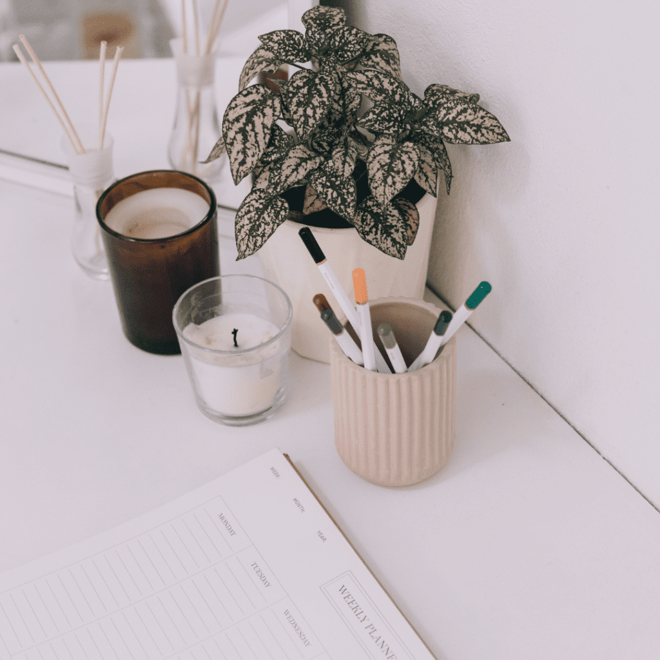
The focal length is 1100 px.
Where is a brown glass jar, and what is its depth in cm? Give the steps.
Location: (157, 258)
Edges: (147, 351), (166, 170)
Size in the image = sqrt((166 - 147)^2 + (351 - 170)^2) = 182 px
Physical size: about 12.6 cm
Depth = focal length * physical size / size in the image = 1100 * 12.6 / 182 = 76.2 cm
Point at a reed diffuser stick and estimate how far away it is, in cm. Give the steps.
Location: (53, 91)
Edges: (21, 34), (84, 152)
Size in the image = sqrt((84 - 21)^2 + (152 - 34)^2) = 134 px
Physical size: about 9.3 cm
Depth = focal length * physical size / size in the image = 1100 * 9.3 / 134 = 76.3 cm
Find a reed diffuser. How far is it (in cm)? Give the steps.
Location: (82, 161)
Edges: (21, 34), (100, 278)
Size in the image = sqrt((100 - 21)^2 + (278 - 34)^2) = 256 px
Physical size: about 19.5 cm
Depth = focal length * physical size / size in the image = 1100 * 19.5 / 256 = 83.8 cm
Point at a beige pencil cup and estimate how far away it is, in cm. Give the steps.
Location: (396, 402)
Edges: (388, 485), (407, 299)
Size in the image = sqrt((407 - 388)^2 + (485 - 299)^2) = 187 px
Physical size: about 11.6 cm
Depth = focal length * physical size / size in the image = 1100 * 11.6 / 187 = 68.2 cm
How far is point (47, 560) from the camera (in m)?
0.662
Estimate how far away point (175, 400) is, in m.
0.764
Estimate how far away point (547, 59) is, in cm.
65.5
